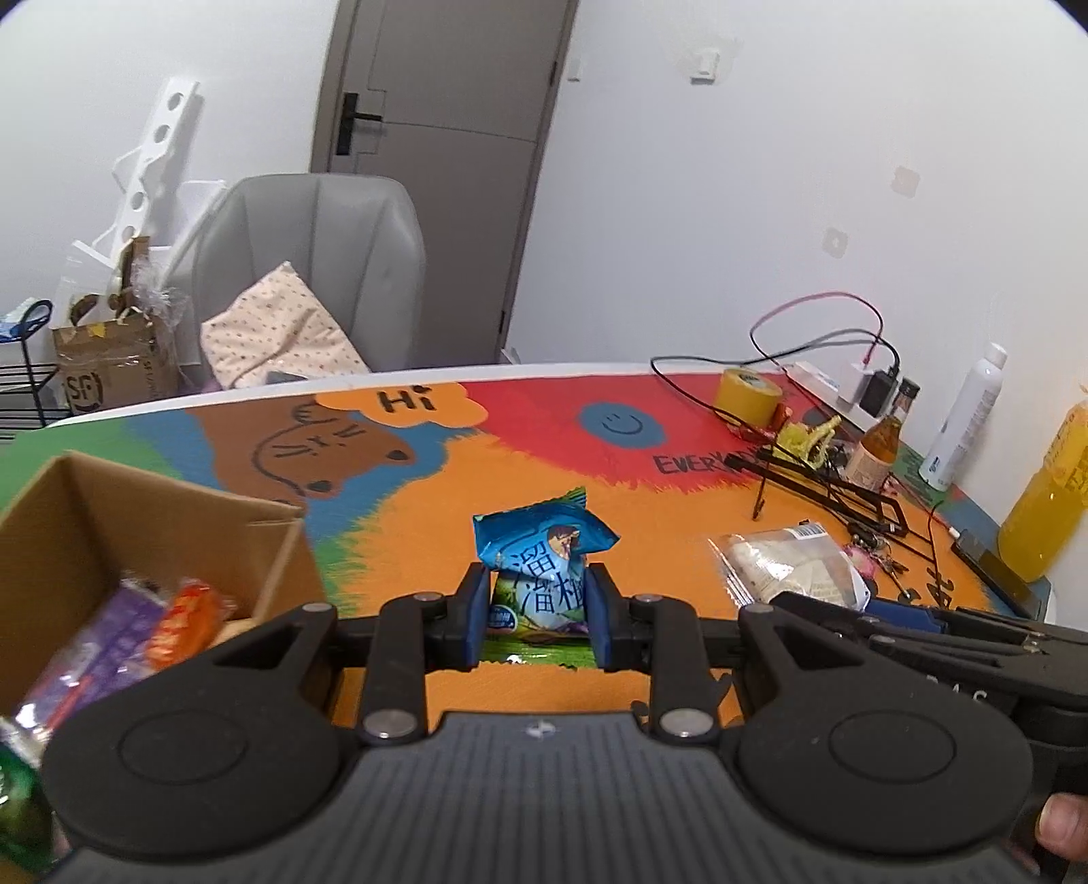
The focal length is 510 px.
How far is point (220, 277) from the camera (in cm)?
80.0
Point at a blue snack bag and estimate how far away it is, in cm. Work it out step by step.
Location: (538, 545)
Edge pixels: (541, 502), (562, 639)
Apparent span = sqrt((562 - 541)**2 + (639 - 502)**2) = 139 px
True span ~ 4.0 cm
Distance from the camera = focal length * true span / apparent span = 510 * 4.0 / 139 = 14.7 cm
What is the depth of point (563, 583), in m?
0.139
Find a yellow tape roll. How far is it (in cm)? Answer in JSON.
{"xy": [746, 394], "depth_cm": 57.8}
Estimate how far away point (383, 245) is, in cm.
92.0
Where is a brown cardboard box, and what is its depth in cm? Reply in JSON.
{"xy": [141, 523], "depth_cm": 19.8}
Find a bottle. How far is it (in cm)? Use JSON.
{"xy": [874, 455], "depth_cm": 49.9}
